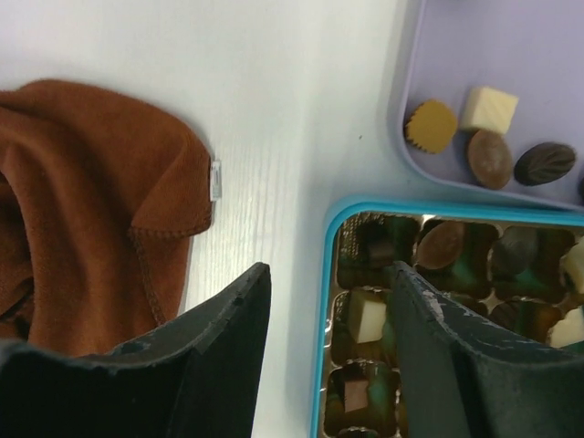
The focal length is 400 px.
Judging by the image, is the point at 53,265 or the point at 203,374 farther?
the point at 53,265

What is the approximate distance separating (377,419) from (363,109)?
187 millimetres

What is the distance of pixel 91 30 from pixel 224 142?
0.326 ft

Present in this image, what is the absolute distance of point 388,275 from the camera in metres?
0.23

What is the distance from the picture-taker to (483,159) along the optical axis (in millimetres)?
220

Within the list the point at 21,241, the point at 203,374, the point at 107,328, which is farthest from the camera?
the point at 107,328

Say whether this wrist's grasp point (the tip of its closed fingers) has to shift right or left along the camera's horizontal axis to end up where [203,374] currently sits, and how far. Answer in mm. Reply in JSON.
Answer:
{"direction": "left", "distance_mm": 30}

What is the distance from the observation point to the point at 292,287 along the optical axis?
0.842 ft

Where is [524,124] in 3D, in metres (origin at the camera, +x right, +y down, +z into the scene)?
(0.145, -0.059, 0.231)

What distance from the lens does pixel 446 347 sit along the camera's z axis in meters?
0.07

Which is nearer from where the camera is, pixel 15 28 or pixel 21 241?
pixel 21 241

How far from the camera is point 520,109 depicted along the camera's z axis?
0.23 metres

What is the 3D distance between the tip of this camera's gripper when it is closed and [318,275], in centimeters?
10.7

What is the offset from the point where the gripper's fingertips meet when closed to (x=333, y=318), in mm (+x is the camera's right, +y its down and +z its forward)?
(10, 37, 75)

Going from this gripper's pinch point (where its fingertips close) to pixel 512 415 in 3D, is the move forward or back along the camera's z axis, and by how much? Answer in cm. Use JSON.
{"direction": "back", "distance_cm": 9.7}

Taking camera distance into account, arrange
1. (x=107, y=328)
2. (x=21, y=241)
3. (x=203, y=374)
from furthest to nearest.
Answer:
1. (x=107, y=328)
2. (x=21, y=241)
3. (x=203, y=374)

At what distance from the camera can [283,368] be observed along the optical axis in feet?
0.87

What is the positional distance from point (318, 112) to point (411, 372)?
0.569 feet

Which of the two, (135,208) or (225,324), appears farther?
(135,208)

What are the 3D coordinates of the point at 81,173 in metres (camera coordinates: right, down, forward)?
(-0.115, -0.025, 0.230)

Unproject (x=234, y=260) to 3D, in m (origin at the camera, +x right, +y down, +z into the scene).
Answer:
(-0.036, 0.026, 0.256)

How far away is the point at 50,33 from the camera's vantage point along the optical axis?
0.803 feet

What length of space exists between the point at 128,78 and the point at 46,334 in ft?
0.49

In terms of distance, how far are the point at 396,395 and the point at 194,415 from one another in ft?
0.63

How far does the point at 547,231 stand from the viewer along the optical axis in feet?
0.65

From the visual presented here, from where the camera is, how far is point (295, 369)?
0.27 metres

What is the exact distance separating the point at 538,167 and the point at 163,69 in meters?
0.23
